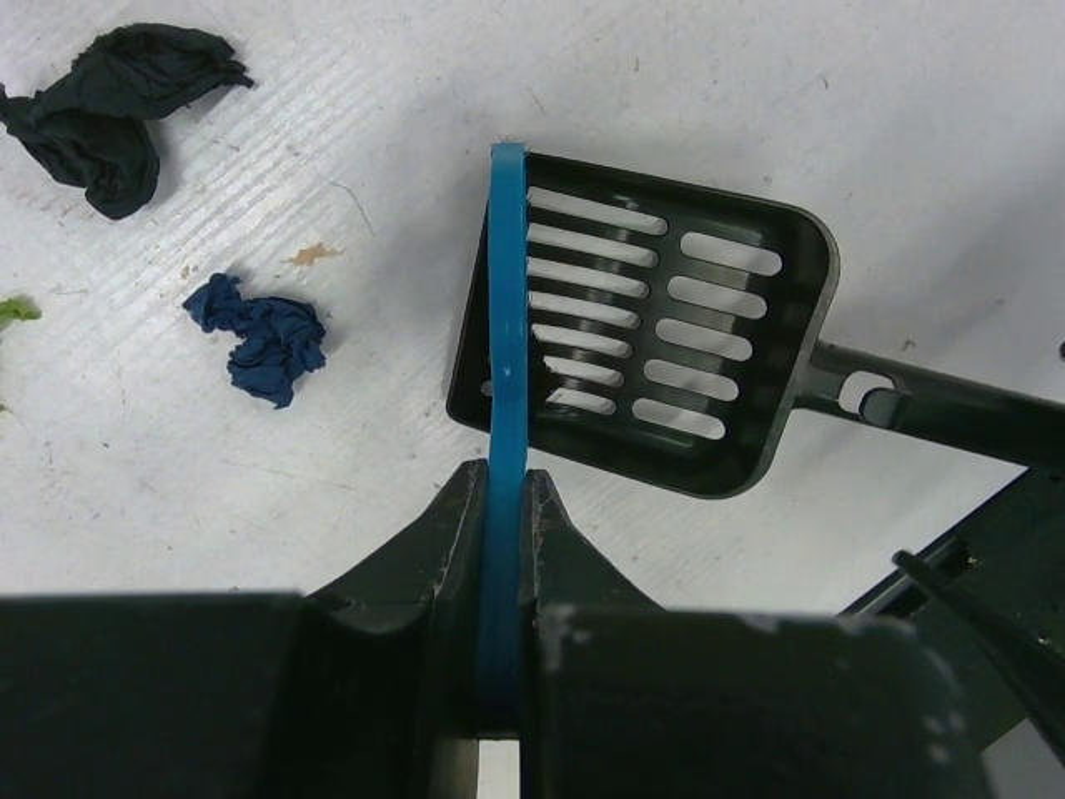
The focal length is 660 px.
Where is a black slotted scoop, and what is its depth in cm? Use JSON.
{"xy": [678, 295], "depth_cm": 24.2}
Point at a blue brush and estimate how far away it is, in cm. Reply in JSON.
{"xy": [508, 298], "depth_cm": 13.2}
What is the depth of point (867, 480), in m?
0.300
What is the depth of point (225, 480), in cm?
23.6
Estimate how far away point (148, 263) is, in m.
0.205
